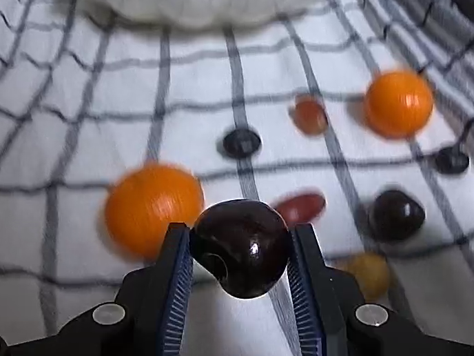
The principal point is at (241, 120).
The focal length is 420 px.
Q1. What is the camera-relative position of the glossy dark cherry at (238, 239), in centimetres, with the axes x right, y up, z backward?
A1. 0.0, -3.0, -11.1

